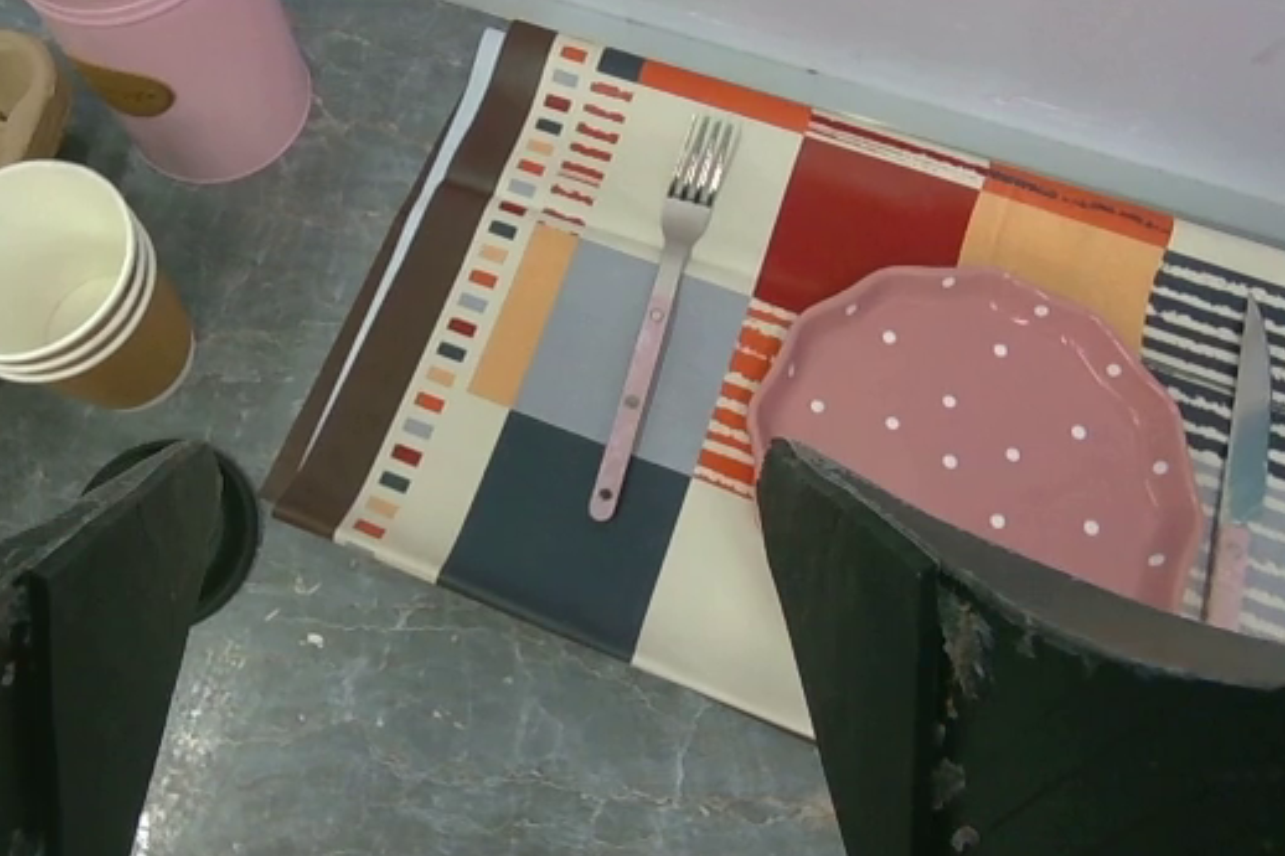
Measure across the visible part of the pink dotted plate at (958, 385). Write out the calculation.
Real span ≈ 18.4 cm
Edge pixels: (791, 334), (1192, 480)
Apparent span = sqrt((1192 - 791)^2 + (480 - 334)^2) = 427 px
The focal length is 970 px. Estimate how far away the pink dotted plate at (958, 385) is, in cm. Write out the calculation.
Distance from the camera = focal length * real span / apparent span = 970 * 18.4 / 427 = 41.8 cm
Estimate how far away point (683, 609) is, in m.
0.433
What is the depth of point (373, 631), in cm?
44.0
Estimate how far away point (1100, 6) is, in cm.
45.1
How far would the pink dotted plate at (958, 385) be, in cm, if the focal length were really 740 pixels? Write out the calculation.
Distance from the camera = focal length * real span / apparent span = 740 * 18.4 / 427 = 31.9 cm
